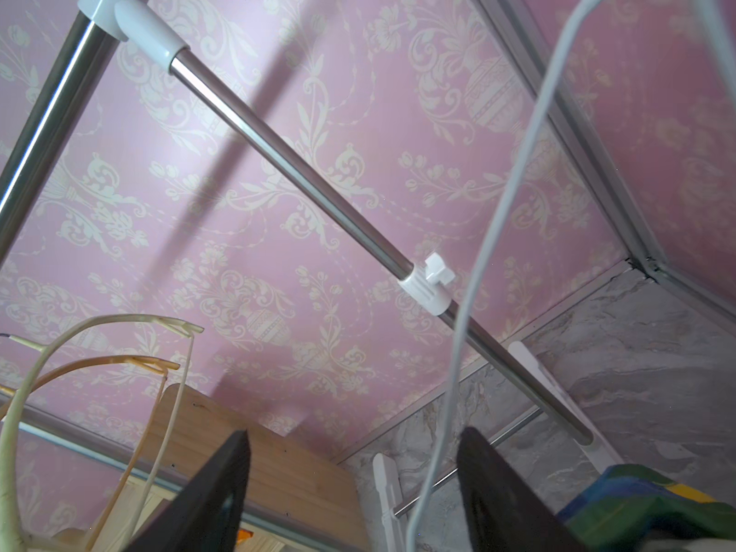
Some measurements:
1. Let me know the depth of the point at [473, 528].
3.5 in
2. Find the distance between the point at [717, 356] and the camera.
17.1 in
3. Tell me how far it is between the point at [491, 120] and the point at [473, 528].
19.6 in
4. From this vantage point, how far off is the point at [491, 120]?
18.5 in
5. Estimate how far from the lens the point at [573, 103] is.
17.2 in
